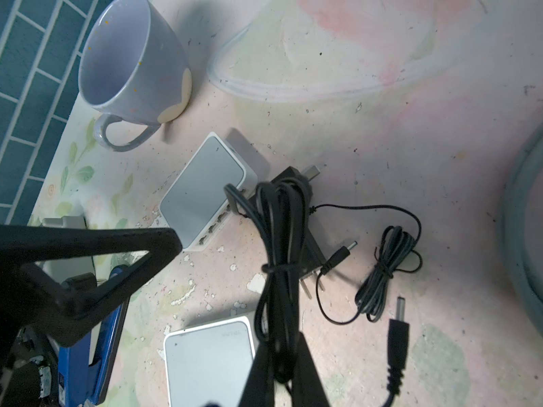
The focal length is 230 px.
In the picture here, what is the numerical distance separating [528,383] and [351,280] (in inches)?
4.43

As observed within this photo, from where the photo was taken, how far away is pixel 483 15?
17.1 centimetres

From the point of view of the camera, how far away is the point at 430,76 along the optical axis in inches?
7.08

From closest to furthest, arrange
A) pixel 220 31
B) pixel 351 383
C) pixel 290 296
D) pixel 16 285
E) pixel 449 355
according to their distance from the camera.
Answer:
1. pixel 290 296
2. pixel 16 285
3. pixel 449 355
4. pixel 351 383
5. pixel 220 31

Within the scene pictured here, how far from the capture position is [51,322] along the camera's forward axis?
0.361ft

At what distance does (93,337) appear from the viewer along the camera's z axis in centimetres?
27.8

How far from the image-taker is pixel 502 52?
162mm

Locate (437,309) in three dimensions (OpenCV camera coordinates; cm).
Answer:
(11.5, 6.9, 15.2)

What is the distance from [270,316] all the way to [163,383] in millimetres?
256

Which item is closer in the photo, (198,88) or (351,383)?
(351,383)

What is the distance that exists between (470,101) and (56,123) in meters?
0.674

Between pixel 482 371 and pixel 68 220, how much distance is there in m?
0.491

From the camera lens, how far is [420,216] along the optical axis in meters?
0.166

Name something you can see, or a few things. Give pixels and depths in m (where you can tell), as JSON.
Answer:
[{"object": "plug", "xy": [398, 327]}, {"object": "switch", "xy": [202, 192], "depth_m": 0.237}, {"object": "cord", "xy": [280, 247]}]

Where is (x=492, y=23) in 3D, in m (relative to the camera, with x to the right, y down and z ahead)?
(0.162, -0.124, 0.168)

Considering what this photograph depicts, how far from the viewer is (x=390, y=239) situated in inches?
6.46

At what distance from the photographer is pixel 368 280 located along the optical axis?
0.169 meters

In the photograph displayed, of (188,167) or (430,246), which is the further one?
(188,167)
